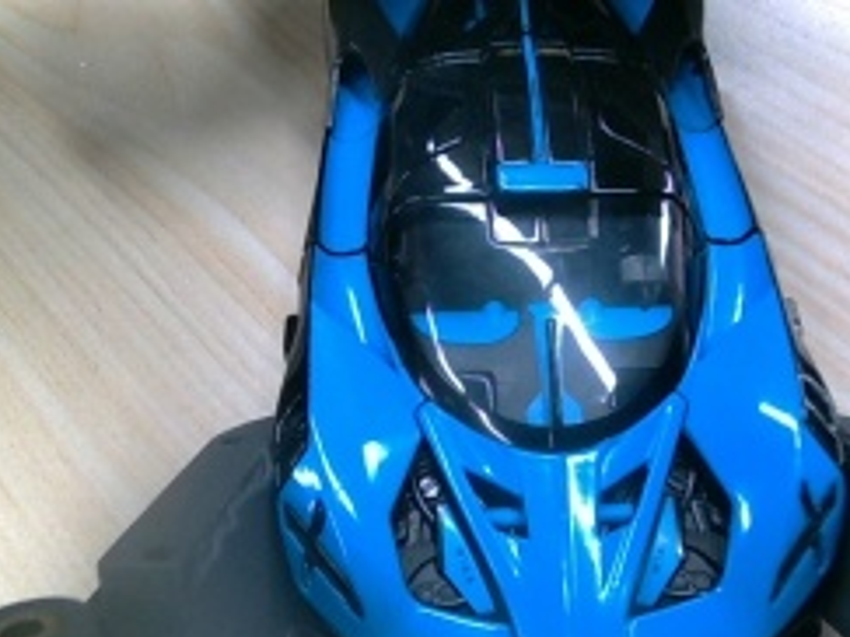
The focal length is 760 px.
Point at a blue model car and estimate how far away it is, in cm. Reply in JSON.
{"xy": [561, 498], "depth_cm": 8.5}
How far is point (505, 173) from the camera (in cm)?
8.3
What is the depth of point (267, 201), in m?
0.142
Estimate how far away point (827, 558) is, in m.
0.078
